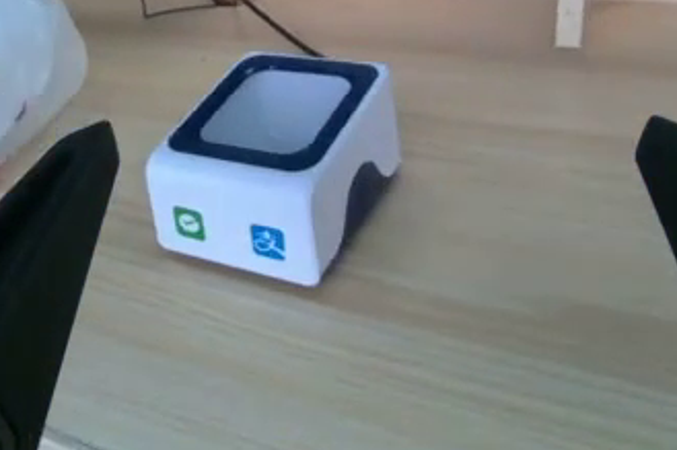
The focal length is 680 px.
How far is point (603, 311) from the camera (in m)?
0.256
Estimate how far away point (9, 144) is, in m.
0.426
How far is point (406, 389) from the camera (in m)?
0.236
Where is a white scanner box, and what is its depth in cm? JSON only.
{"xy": [274, 169], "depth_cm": 27.7}
